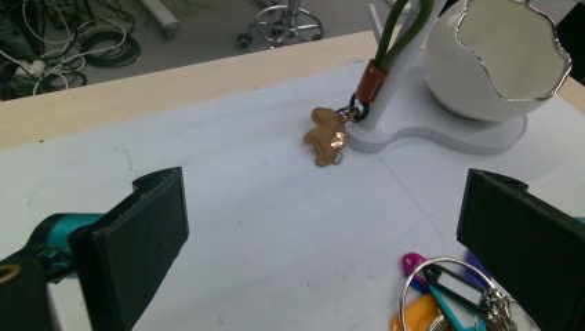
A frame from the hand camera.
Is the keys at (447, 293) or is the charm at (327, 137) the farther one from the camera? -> The charm.
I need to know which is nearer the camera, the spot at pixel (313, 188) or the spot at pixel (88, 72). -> The spot at pixel (313, 188).
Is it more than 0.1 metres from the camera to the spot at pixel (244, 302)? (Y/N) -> Y.
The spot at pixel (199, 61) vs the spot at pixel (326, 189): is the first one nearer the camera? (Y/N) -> N.
